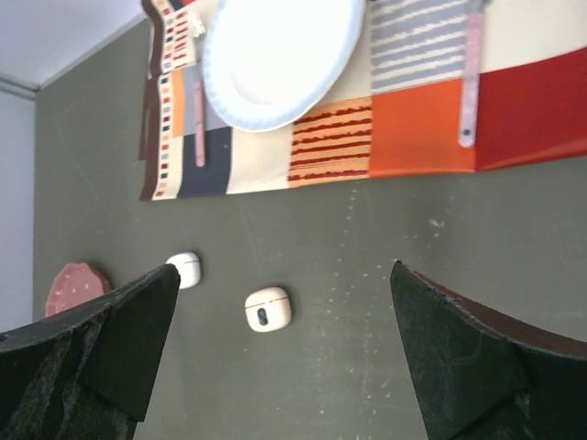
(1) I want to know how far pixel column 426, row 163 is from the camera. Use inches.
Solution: 12.6 in
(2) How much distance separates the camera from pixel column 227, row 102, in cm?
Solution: 41.5 cm
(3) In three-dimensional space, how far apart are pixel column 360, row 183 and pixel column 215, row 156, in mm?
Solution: 206 mm
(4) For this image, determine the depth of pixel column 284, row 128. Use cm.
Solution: 41.1 cm
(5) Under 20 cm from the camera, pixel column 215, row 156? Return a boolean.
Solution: False
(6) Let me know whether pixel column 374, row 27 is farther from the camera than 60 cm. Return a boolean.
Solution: False
